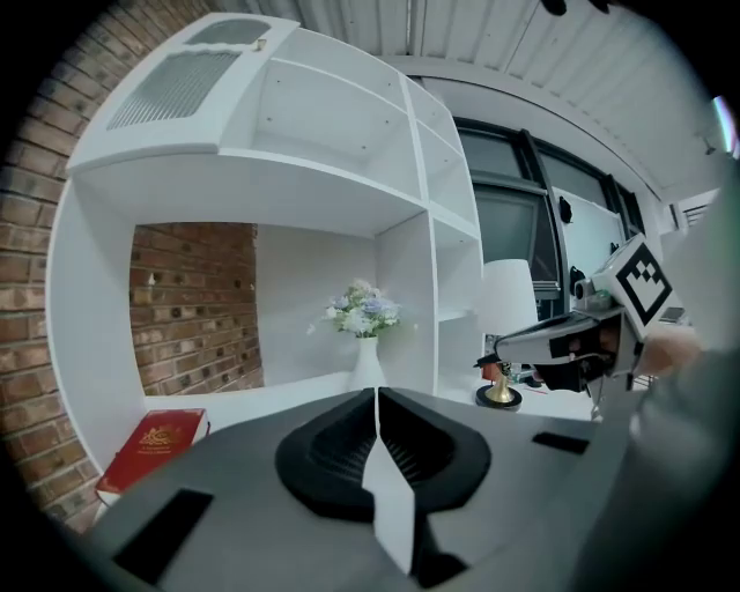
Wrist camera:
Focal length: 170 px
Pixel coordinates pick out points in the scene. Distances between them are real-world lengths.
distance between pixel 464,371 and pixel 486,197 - 128.1 centimeters
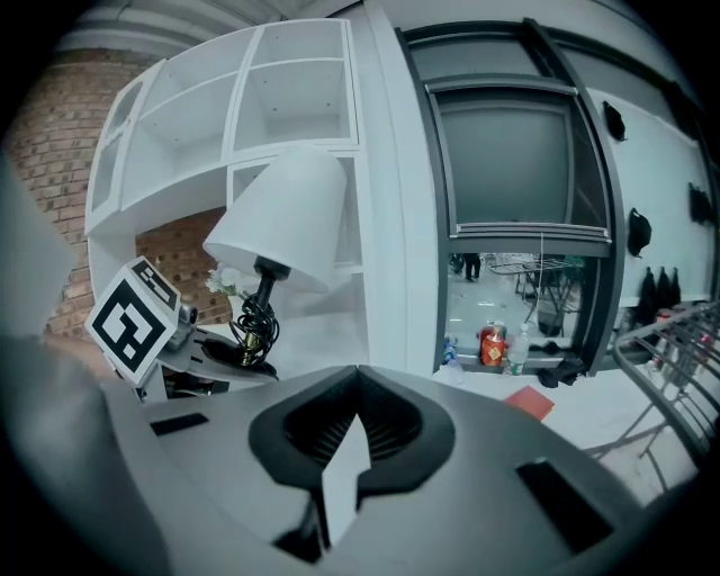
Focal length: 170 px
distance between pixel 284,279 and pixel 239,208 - 9.5 centimeters
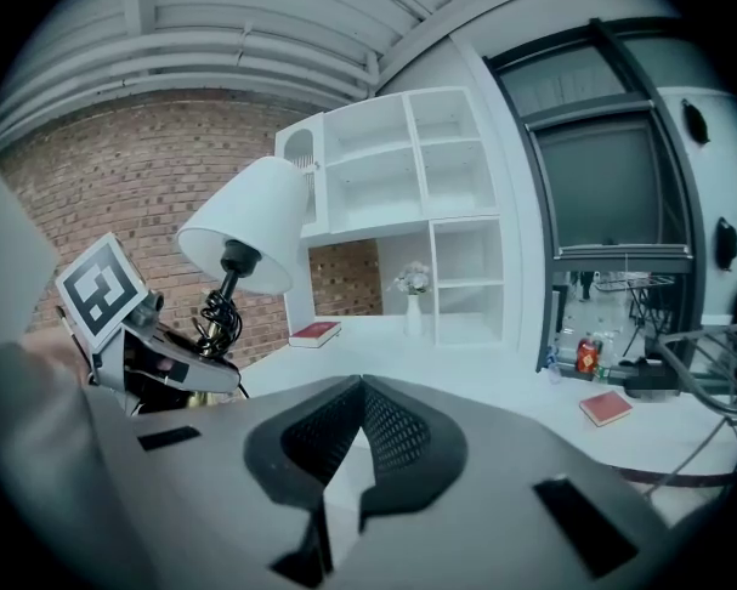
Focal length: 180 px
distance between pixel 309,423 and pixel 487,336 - 83.8 centimeters
